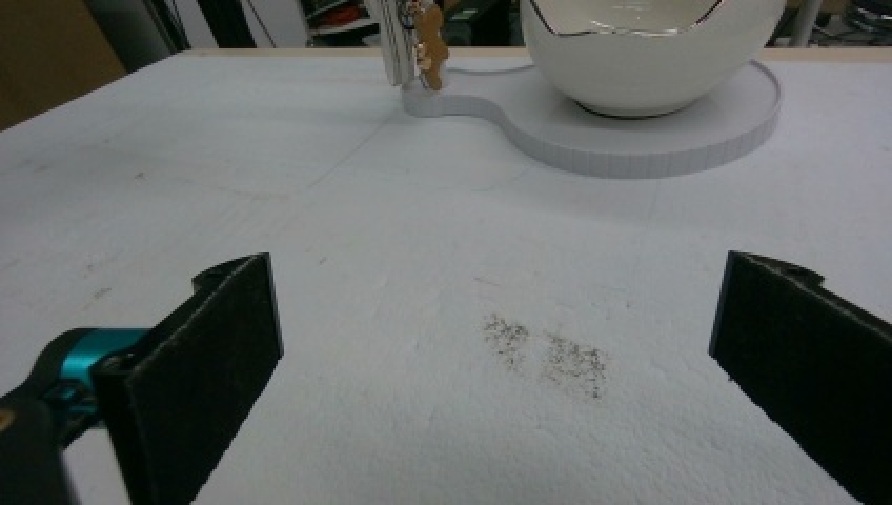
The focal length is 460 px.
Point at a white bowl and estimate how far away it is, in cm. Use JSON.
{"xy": [634, 55], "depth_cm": 22.3}
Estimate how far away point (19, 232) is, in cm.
32.0
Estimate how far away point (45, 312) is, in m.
0.25
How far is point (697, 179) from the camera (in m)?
0.24
